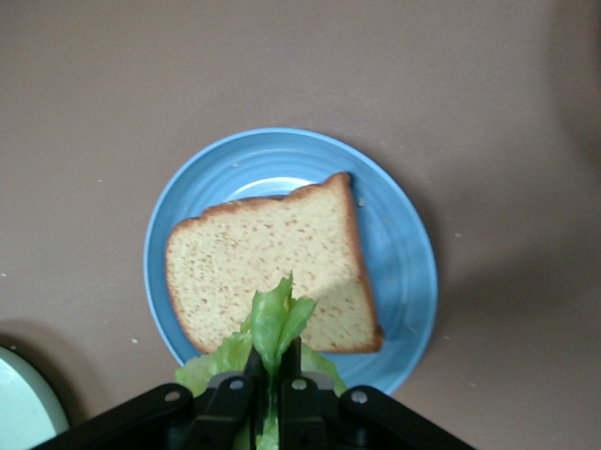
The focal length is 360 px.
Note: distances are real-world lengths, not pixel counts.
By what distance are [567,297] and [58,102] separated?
40.0cm

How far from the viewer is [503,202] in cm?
21.8

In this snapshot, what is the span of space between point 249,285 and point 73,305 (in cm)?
19.4

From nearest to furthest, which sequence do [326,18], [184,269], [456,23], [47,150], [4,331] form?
1. [456,23]
2. [326,18]
3. [184,269]
4. [47,150]
5. [4,331]

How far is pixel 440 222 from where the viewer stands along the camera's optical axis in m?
0.230

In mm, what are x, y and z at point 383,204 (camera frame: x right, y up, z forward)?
(49, 13, 223)

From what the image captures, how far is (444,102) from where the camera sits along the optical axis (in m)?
0.219

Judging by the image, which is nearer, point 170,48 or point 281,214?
point 281,214

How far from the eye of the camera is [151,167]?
0.284 m

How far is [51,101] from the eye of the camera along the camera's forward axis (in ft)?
0.991

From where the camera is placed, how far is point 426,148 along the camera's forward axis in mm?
226

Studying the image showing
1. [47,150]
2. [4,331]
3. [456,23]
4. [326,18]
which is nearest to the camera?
[456,23]

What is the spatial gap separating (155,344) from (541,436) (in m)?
0.291

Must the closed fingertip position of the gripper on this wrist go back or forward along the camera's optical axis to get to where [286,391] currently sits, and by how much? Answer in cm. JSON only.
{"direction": "back", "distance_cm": 4.9}

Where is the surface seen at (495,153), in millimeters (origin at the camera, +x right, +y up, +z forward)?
(115, 44, 215)

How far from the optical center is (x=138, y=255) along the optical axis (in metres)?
0.300

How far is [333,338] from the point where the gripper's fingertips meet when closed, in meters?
0.080

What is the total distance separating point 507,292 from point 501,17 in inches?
6.40

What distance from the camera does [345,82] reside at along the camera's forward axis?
234 mm

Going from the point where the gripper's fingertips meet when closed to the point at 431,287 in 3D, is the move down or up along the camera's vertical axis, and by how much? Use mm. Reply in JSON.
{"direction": "up", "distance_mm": 24}

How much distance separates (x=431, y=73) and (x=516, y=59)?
0.046 metres

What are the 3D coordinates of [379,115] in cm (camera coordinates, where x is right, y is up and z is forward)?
(4.9, 7.1, 23.1)

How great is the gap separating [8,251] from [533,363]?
1.454 ft

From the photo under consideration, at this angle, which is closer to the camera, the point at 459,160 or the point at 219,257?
the point at 459,160

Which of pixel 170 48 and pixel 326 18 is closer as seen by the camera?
pixel 326 18

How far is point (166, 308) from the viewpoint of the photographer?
0.269 metres

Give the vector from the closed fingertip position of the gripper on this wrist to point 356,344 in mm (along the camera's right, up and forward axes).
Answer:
(45, -16, 70)
